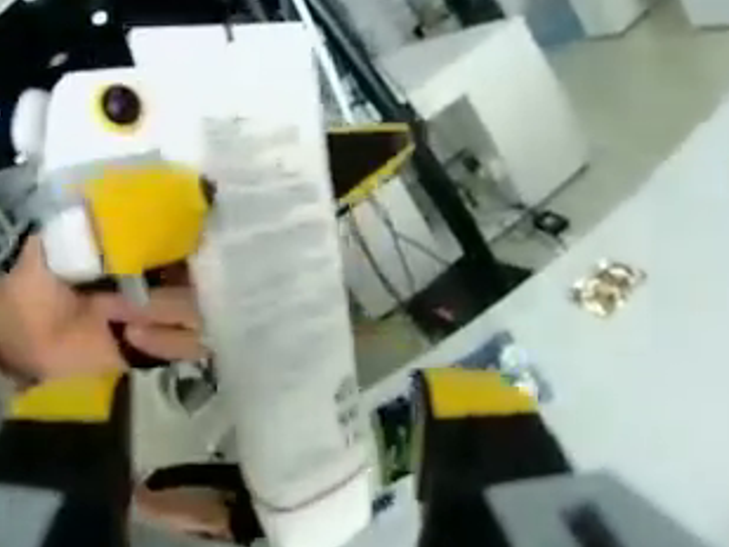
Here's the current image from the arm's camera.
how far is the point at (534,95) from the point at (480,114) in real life 0.255 meters
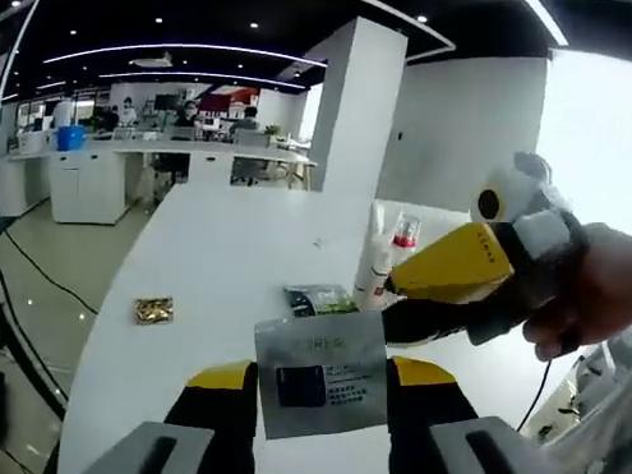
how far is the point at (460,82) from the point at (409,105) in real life 0.874 meters
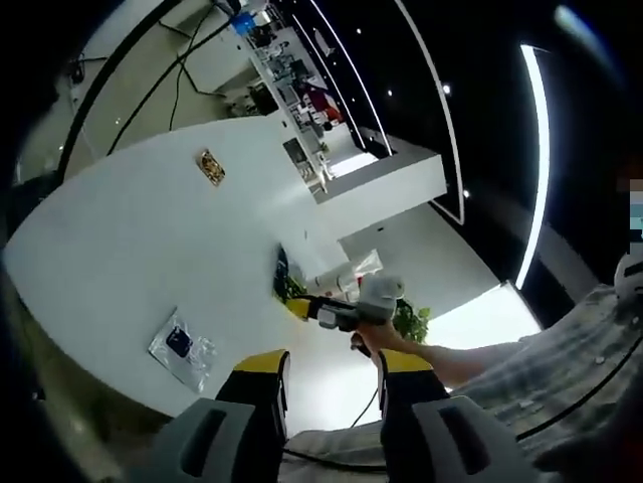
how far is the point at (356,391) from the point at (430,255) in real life 3.031 meters
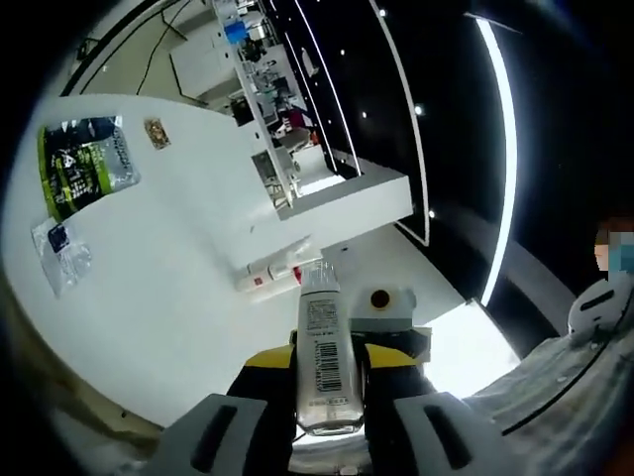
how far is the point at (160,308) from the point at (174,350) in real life 0.050 meters
